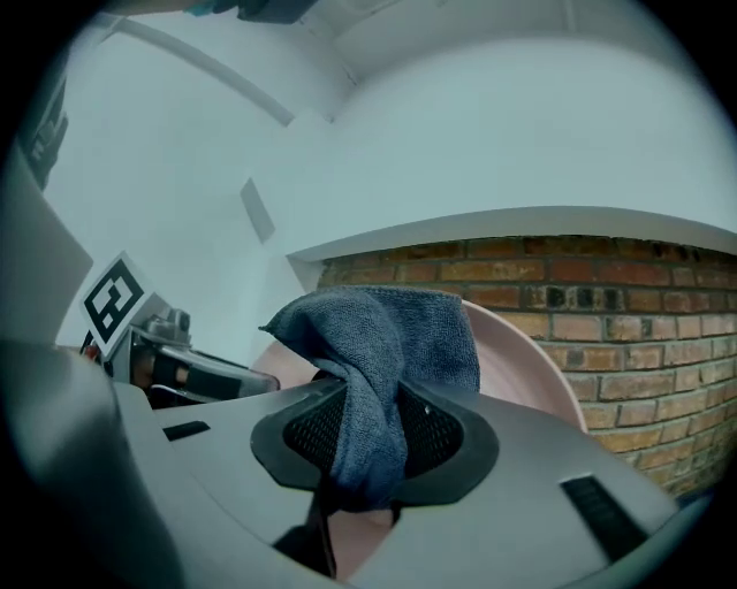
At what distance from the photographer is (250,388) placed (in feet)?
0.374

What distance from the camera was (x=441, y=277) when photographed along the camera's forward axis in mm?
404

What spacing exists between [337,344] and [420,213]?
29.0 centimetres

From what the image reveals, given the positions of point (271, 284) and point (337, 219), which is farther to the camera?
point (271, 284)

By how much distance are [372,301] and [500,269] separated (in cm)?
36.1

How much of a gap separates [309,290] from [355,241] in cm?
33.8

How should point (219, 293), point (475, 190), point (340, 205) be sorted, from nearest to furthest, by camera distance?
point (475, 190) → point (340, 205) → point (219, 293)

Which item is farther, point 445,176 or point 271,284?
point 271,284

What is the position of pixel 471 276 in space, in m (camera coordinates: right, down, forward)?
(0.227, -0.038, 0.363)

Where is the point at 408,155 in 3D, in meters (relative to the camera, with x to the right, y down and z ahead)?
(0.079, -0.300, 0.316)

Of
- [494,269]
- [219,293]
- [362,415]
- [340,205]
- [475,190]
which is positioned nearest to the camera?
[362,415]

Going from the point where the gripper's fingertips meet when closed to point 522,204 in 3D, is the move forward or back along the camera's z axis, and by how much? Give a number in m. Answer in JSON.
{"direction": "forward", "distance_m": 0.092}

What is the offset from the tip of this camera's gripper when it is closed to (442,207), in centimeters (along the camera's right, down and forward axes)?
(13.1, -20.4, 16.8)

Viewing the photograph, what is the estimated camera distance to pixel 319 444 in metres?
0.071

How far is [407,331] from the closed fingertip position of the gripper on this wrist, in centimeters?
4.1

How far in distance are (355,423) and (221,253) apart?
70.5 cm

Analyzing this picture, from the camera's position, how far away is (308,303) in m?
0.106

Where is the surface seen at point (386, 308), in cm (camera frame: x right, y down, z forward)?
(0.9, 1.0, 11.0)

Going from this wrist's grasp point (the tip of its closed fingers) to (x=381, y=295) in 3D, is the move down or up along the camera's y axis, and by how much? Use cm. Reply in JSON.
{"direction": "up", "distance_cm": 5.2}

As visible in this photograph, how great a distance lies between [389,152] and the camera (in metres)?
0.339

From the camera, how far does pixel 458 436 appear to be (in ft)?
0.164

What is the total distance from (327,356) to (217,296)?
2.071ft

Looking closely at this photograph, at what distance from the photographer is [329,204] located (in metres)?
0.422

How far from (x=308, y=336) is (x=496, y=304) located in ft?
1.218

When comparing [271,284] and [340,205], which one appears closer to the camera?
[340,205]

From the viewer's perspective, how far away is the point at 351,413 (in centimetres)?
8.9

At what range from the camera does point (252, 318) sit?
54.3 centimetres
